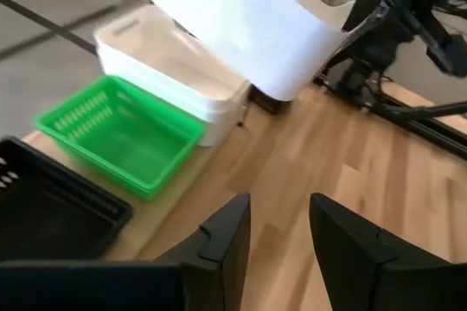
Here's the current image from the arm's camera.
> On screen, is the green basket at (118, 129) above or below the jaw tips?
above
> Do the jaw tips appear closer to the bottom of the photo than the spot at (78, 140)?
yes
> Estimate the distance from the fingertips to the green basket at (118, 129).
~380 mm
